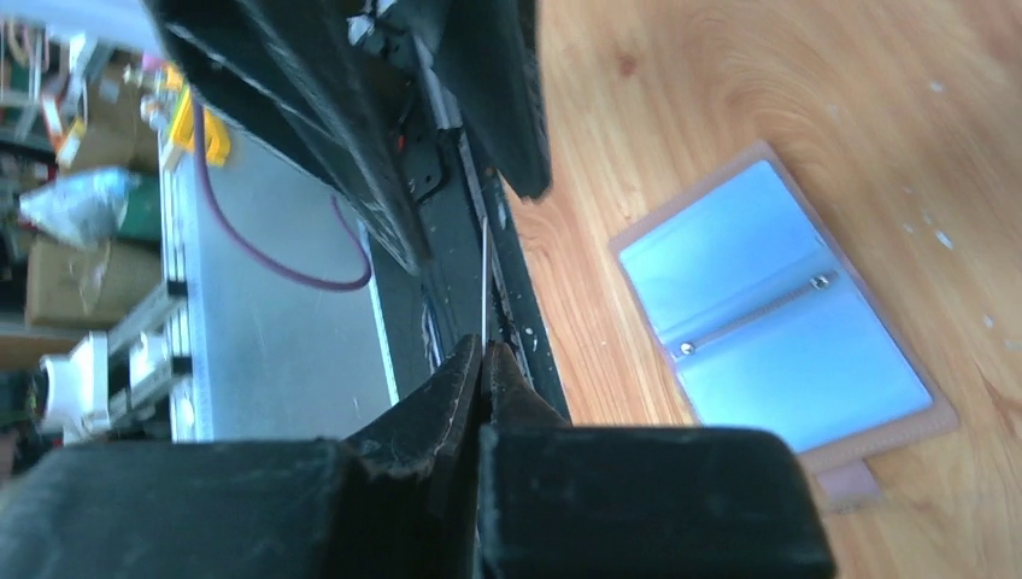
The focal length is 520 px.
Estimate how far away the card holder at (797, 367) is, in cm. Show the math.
Real size ≈ 15.8 cm
Edge pixels: (676, 199), (857, 459)
Size in pixels = √((857 − 676)² + (459 − 199)²) = 317 px
Depth = focal length × real size ÷ size in pixels = 520 × 15.8 ÷ 317 = 25.9 cm
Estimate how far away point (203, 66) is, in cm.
13.2
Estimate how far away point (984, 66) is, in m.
0.22
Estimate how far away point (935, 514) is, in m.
0.22
